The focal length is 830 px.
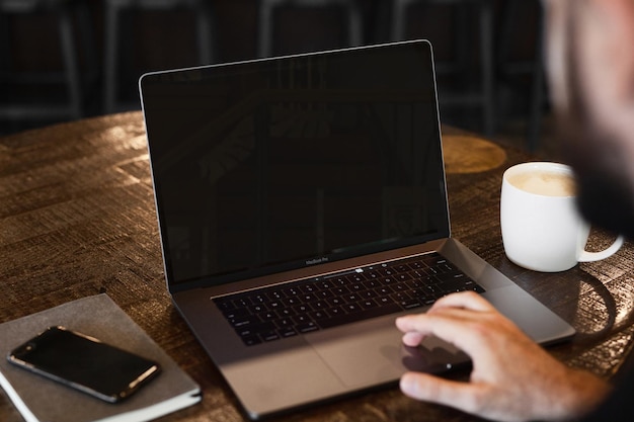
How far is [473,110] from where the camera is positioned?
143 inches

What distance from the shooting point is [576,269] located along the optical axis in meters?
1.09

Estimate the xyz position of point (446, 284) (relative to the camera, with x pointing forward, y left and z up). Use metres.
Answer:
(1.02, -0.16, -0.09)

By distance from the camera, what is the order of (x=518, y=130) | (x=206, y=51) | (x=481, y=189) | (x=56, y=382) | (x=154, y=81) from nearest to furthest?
1. (x=56, y=382)
2. (x=154, y=81)
3. (x=481, y=189)
4. (x=206, y=51)
5. (x=518, y=130)

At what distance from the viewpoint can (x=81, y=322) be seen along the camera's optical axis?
944 millimetres

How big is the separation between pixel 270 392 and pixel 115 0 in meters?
2.24

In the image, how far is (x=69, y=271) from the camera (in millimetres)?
1080

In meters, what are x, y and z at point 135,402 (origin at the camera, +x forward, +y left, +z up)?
(0.81, 0.18, -0.19)

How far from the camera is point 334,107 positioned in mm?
1088

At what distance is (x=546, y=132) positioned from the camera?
3676mm

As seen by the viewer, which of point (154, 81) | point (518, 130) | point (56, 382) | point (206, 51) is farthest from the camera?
point (518, 130)

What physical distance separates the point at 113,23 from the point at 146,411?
2.28 metres

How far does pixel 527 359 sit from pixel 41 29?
2876 millimetres

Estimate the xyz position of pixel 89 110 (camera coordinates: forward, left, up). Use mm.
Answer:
(3258, 897, 396)

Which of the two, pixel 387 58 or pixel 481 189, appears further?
pixel 481 189

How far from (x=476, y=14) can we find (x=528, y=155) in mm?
2093

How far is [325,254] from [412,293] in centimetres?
13

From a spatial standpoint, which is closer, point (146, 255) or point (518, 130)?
point (146, 255)

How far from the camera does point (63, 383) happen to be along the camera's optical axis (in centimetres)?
83

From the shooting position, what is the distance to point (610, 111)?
65 centimetres

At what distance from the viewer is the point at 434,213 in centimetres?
112

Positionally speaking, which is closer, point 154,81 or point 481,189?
point 154,81

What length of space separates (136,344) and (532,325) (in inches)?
17.5
